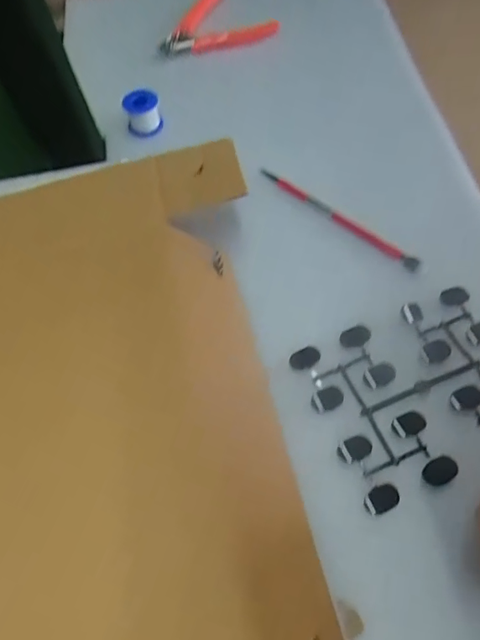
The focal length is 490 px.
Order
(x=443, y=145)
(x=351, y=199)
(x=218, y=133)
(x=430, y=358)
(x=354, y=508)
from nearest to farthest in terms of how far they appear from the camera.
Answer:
(x=354, y=508) < (x=430, y=358) < (x=443, y=145) < (x=351, y=199) < (x=218, y=133)

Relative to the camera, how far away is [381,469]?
0.264 meters

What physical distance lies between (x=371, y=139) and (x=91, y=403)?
0.254 meters

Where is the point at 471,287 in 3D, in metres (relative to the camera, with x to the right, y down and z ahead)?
(0.247, -0.035, 0.520)

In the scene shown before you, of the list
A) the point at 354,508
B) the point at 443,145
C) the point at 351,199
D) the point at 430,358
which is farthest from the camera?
the point at 351,199

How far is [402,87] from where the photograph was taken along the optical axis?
0.824 feet

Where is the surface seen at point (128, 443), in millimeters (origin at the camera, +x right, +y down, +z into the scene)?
(-72, 80, 313)

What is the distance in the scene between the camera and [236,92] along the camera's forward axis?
42.1 centimetres

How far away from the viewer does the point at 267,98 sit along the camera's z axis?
1.214 ft

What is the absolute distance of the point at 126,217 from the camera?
307 mm

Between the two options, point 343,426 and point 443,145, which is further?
point 443,145

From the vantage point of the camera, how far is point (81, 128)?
0.366m

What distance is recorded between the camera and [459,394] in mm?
277

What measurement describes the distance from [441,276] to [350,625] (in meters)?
0.373

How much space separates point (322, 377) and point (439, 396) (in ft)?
0.220

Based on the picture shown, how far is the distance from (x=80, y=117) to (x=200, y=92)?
144 mm

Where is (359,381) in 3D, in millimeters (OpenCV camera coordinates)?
(71, 37, 290)

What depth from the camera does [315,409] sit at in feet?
0.934

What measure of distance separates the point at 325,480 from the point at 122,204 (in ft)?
0.675

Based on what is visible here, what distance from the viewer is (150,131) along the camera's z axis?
406 mm

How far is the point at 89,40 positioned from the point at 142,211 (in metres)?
0.338

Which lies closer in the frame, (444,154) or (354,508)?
(354,508)

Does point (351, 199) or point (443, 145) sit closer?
point (443, 145)
